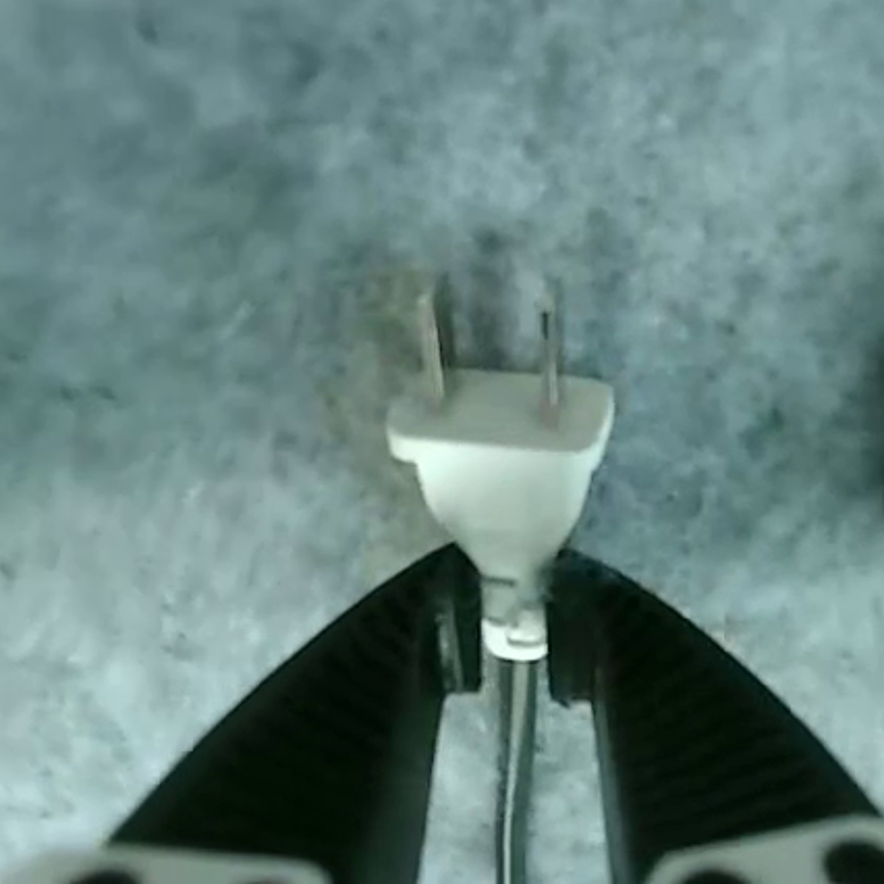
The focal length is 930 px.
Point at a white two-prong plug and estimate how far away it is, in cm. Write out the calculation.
Pixel: (505, 447)
Opposite edges: (388, 438), (587, 492)
Size in pixels = √((587 - 388)² + (492 - 438)²) = 206 px
True size ≈ 2.3 cm
Depth = focal length × true size / size in pixels = 930 × 2.3 / 206 = 10.4 cm
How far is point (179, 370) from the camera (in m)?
0.11
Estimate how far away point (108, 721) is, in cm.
13.1
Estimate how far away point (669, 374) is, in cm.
10.5
